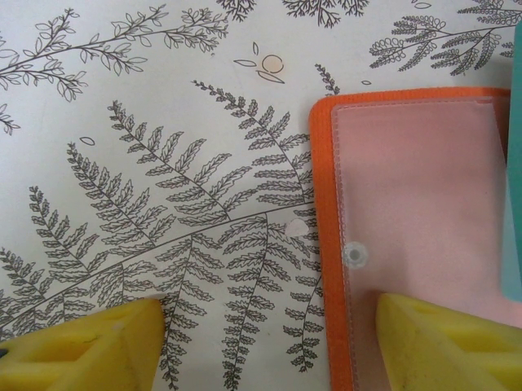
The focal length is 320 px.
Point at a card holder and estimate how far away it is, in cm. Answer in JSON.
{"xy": [410, 162], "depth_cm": 10.3}
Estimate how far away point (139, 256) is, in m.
0.099
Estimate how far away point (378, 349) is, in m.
0.095
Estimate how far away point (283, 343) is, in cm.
9.6
